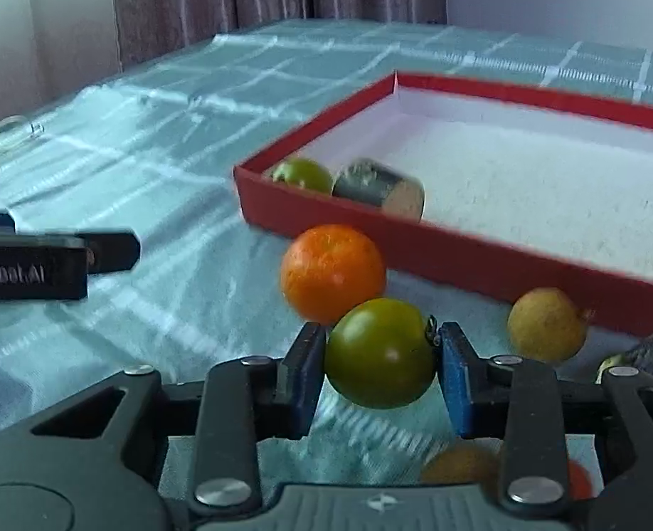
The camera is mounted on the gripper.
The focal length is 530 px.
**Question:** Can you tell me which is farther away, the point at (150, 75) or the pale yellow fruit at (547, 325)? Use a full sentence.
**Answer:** Given the point at (150, 75) and the pale yellow fruit at (547, 325), the farther one from the lens is the point at (150, 75).

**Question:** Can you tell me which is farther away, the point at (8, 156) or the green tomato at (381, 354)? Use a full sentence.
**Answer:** Given the point at (8, 156) and the green tomato at (381, 354), the farther one from the lens is the point at (8, 156).

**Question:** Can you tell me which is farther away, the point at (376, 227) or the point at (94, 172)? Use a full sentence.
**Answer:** Given the point at (376, 227) and the point at (94, 172), the farther one from the lens is the point at (94, 172).

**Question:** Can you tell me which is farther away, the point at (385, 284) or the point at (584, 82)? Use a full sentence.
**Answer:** Given the point at (385, 284) and the point at (584, 82), the farther one from the lens is the point at (584, 82).

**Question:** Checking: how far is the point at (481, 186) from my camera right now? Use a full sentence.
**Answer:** Relative to the camera, the point at (481, 186) sits at a depth of 29.3cm.

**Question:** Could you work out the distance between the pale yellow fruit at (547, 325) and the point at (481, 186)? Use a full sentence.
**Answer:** The 3D distance between the pale yellow fruit at (547, 325) and the point at (481, 186) comes to 13.6cm.

